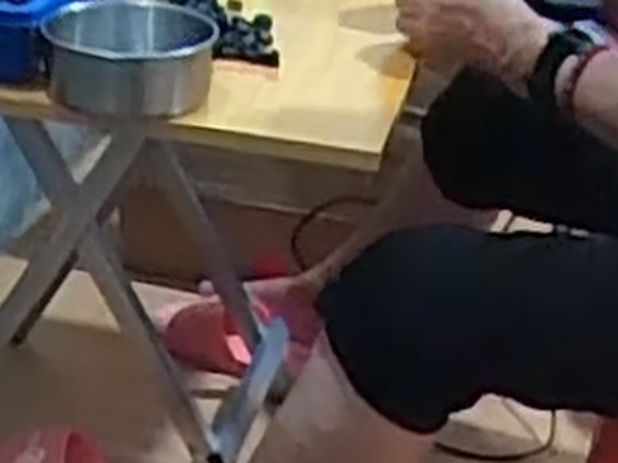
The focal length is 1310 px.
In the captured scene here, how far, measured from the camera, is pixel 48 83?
0.928 meters

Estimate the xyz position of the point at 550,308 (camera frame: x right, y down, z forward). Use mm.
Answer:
(178, 58, 1001)

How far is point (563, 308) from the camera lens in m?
1.002

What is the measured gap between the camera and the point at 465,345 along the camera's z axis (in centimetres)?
100.4

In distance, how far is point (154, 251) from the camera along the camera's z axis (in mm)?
1630

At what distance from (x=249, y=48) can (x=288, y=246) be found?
0.590m

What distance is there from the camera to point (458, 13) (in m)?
1.058

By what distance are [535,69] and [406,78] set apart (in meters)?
0.103

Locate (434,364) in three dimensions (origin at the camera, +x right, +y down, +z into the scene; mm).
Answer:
(93, 100, 996)

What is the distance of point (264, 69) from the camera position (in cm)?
104.9

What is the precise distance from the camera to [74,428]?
1376mm

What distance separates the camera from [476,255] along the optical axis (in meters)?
0.973

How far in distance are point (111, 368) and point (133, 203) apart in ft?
0.665

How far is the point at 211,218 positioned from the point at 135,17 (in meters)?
0.641

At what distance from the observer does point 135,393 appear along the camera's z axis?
1.434m

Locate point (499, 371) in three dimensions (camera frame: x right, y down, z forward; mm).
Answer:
(143, 107, 1017)
